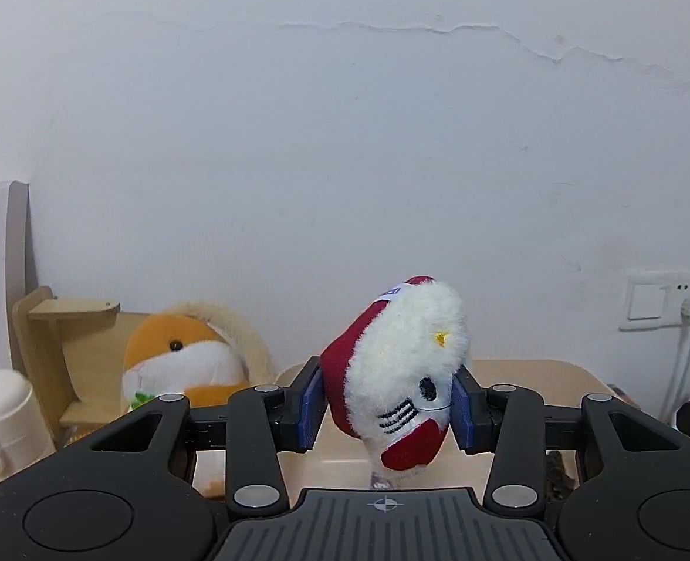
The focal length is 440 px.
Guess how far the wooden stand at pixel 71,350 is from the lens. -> ~461 mm
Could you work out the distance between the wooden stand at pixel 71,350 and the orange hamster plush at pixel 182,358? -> ~233 mm
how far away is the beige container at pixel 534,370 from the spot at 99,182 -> ~519 mm
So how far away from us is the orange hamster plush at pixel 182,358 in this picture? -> ~349 mm
